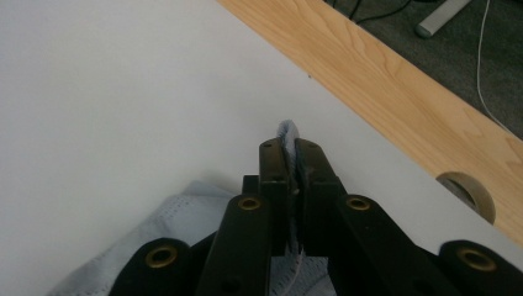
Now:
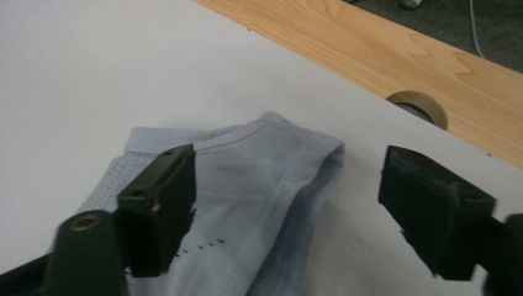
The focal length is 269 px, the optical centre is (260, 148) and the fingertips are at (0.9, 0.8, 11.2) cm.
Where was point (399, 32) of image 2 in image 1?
[454, 104]
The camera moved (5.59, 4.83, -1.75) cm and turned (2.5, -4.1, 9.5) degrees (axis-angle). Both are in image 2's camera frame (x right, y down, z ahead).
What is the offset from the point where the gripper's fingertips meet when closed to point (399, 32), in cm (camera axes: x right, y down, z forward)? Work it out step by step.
Match in image 1: (454, 104)
Lens distortion: small
Corrected for the turn = (454, 104) rotated by (-2.5, 4.1, -9.5) degrees = (473, 79)
Parallax in x = 473 - 399 = 74 px
Pixels from centre = 473 - 260 = 213 px
Depth = (focal length * move right - pixels from centre * move ahead) / parallax = (269 * 5.59 - 213 * (-1.75)) / 74 = (1503.71 - (-372.75)) / 74 = 1876.46 / 74 = 25.4 cm
Right of the camera ≈ 13.3 cm
Down from the camera ≈ -11.1 cm
Offset = (right, down, depth) - fingertips = (13.3, -11.1, 25.4) - (0.9, 0.8, 11.2) = (12.4, -11.9, 14.2) cm
Is that point where the fingertips would close? no
